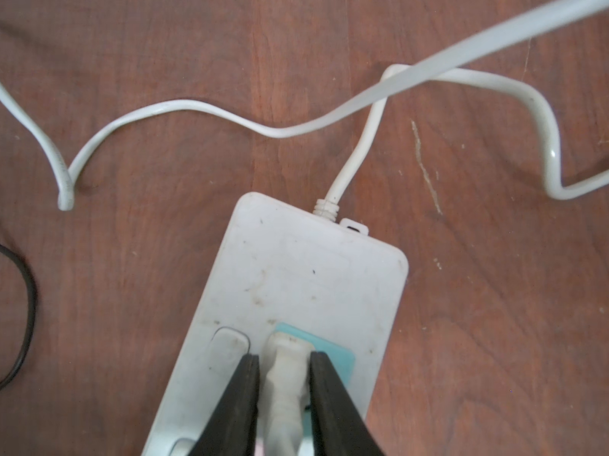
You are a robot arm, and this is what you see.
<question>Let me know the depth of the spot at pixel (121, 344).
(a) 5.0 inches
(b) 8.4 inches</question>
<answer>a</answer>
<question>Judging from the image, how far is the spot at pixel (400, 119) from the spot at pixel (404, 430)?
(a) 6.2 inches
(b) 3.4 inches</question>
<answer>a</answer>
<question>Give the depth of the spot at pixel (400, 119) relative to the camera.
(a) 10.2 inches
(b) 6.1 inches</question>
<answer>b</answer>
<question>What's the depth to the spot at pixel (496, 381)?
(a) 2.8 inches
(b) 0.7 inches
(c) 5.6 inches
(d) 1.4 inches</question>
<answer>c</answer>
<question>Find the distance between the spot at pixel (273, 108) and the camera.
(a) 3.7 inches
(b) 5.9 inches
(c) 2.3 inches</question>
<answer>b</answer>
<question>Report the depth value at the spot at pixel (490, 257).
(a) 5.9 inches
(b) 9.9 inches</question>
<answer>a</answer>
<question>how far apart the spot at pixel (273, 108) and the spot at pixel (121, 344)
(a) 2.4 inches
(b) 8.9 inches
(c) 5.8 inches
(d) 3.7 inches</question>
<answer>c</answer>
